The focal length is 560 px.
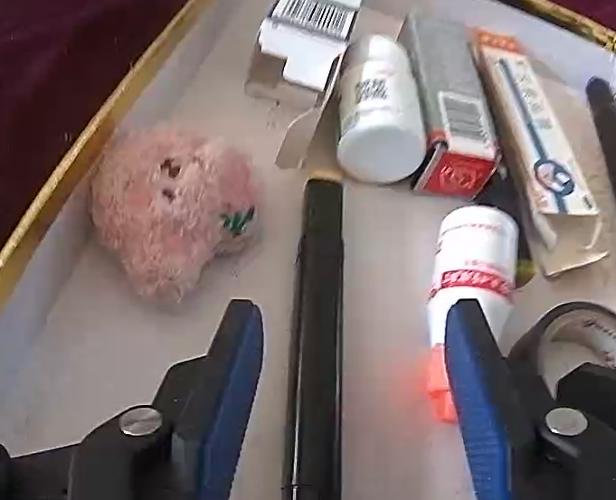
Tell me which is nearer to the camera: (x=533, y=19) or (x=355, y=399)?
(x=355, y=399)

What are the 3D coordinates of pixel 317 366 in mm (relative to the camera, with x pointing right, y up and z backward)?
(2, -32, -150)

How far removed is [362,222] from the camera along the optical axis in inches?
7.57

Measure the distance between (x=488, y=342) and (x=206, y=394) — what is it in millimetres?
53

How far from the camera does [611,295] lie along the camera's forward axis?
19.8 cm

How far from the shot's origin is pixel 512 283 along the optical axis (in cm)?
16.5

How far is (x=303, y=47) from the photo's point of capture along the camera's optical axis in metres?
0.19

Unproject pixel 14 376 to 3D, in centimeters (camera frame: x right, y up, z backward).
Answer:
(-7.8, -3.6, -13.2)

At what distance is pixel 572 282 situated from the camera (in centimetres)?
19.8

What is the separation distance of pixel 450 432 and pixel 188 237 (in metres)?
0.10

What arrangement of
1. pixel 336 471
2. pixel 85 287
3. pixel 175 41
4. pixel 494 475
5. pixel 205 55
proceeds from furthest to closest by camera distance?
1. pixel 205 55
2. pixel 175 41
3. pixel 85 287
4. pixel 336 471
5. pixel 494 475

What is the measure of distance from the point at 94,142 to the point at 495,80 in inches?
6.93

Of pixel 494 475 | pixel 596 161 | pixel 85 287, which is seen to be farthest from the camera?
pixel 596 161

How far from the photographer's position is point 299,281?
0.17 m

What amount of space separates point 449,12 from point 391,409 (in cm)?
20.7

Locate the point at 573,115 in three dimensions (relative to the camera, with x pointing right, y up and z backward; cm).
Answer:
(14.0, 6.8, -26.2)

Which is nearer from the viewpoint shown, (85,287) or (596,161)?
(85,287)

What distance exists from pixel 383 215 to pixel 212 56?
0.10 metres

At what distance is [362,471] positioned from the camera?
0.15 metres

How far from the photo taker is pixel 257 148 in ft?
0.65

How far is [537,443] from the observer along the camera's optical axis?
0.08m

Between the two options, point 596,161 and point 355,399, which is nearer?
point 355,399

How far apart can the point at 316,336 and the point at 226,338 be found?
50 millimetres
